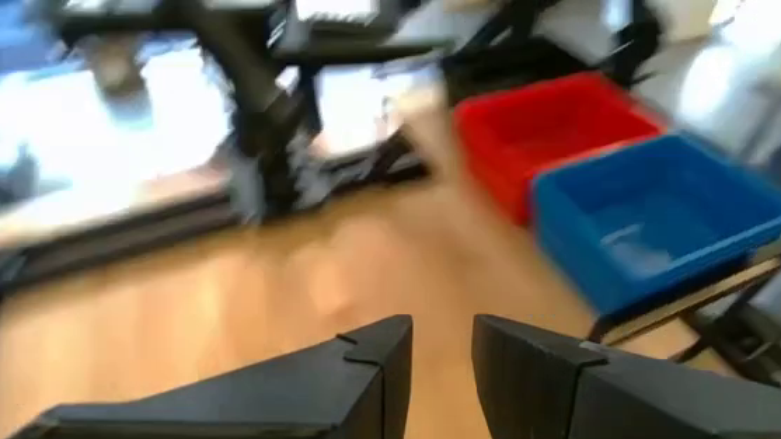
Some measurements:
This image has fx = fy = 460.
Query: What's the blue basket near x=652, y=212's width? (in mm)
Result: I'd estimate 166 mm.
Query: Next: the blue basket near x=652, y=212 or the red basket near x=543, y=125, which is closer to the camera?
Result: the blue basket
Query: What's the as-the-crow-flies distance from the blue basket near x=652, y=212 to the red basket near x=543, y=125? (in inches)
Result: ~6.4 in
